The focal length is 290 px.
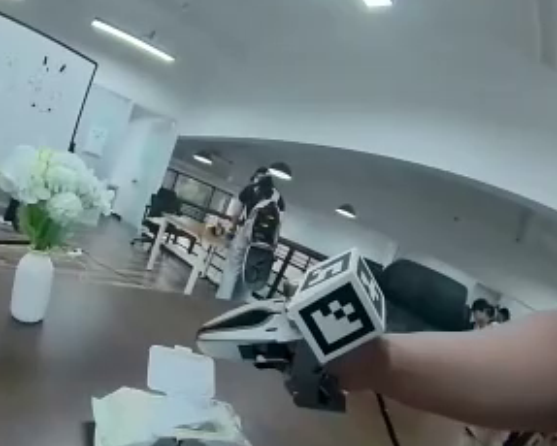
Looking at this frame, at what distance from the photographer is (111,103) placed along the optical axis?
14.867ft

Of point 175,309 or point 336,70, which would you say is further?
point 336,70

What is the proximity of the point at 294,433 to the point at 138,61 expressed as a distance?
5.657 meters

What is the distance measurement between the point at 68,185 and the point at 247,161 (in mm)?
5290

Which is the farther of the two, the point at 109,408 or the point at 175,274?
the point at 175,274

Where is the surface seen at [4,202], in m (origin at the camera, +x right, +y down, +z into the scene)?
(-3.817, -0.537, 3.080)

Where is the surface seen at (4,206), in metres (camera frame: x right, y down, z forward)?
(-3.812, -0.477, 3.070)

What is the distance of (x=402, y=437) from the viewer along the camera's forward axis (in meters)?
0.559

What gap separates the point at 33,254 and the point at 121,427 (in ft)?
1.017

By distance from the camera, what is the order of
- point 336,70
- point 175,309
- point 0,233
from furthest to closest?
point 336,70
point 0,233
point 175,309

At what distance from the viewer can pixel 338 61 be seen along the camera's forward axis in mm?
3581

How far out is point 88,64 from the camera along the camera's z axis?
65.22 inches

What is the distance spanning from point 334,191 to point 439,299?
3900 mm

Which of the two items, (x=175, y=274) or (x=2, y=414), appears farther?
(x=175, y=274)

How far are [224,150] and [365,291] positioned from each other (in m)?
5.665

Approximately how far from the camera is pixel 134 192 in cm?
513.0

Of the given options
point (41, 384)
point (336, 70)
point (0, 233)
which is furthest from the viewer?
point (336, 70)

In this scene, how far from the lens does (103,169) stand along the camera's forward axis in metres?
4.700

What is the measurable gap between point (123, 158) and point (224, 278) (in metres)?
3.703

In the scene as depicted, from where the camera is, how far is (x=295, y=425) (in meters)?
0.430

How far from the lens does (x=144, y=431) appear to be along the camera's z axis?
0.688 ft

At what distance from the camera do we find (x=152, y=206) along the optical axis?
4.579m

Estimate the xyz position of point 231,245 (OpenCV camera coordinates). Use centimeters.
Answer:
(-45.5, 21.6, 294.4)
